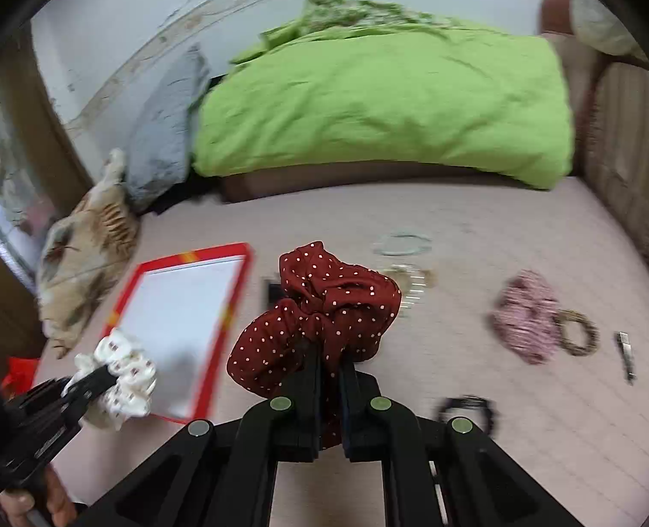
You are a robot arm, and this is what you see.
Say the depth of the spot at pixel (332, 234). Report lengths in inches. Roughly is fine.
=> 16 inches
Is the spot at pixel (480, 312) nearer the camera than the spot at pixel (268, 266), or is it the reverse?
=> the spot at pixel (480, 312)
Please report the distance between the lens and the spot at pixel (317, 322). Report lengths in inches. Roughly is fine.
=> 5 inches
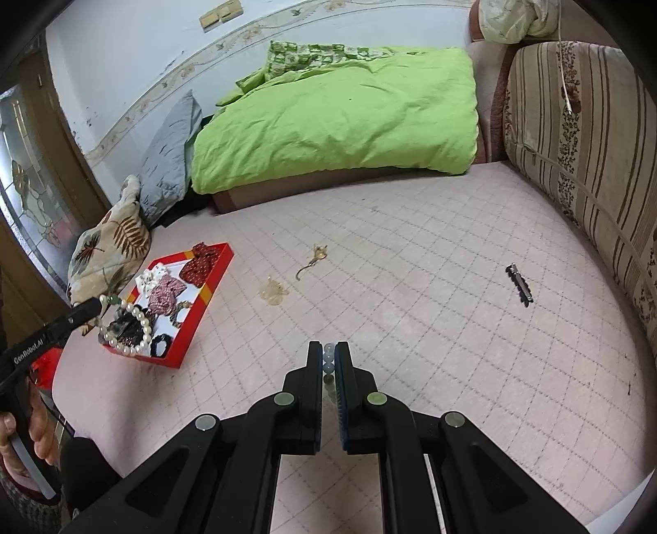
Say the depth of the spot at pixel (520, 397). Report lengths in inches. Roughly is fine.
=> 6 inches
Is the spot at pixel (515, 186) nearer the camera than the spot at pixel (339, 359), or is it the reverse?
=> the spot at pixel (339, 359)
Please report the distance between the lens and the spot at pixel (424, 275). Report lengths in inches. Roughly is fine.
=> 12 inches
